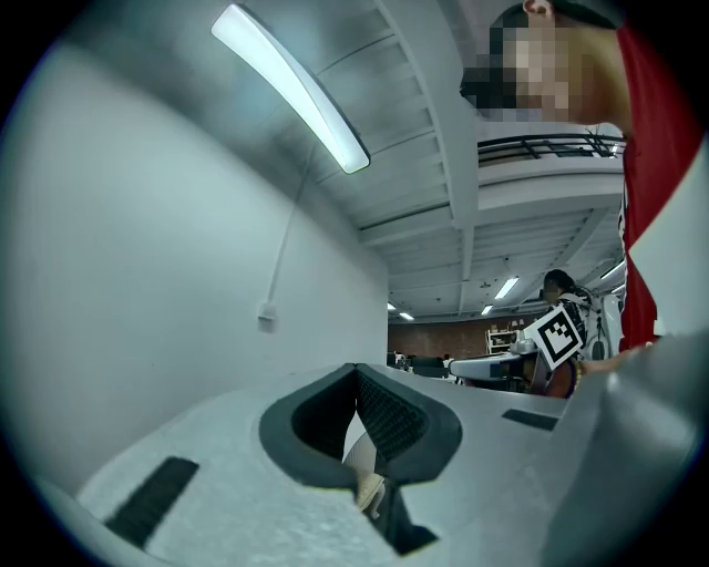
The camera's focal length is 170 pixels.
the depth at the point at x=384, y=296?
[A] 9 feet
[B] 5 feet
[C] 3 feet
A
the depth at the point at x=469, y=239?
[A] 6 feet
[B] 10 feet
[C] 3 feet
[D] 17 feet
A
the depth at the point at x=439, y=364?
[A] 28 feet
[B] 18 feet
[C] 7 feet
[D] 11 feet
D
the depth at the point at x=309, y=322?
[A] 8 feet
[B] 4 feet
B
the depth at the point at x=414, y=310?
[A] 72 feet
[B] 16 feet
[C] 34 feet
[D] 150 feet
B
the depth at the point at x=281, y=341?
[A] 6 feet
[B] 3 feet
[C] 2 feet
B
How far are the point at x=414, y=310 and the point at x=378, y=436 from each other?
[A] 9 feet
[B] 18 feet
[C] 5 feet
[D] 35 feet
B
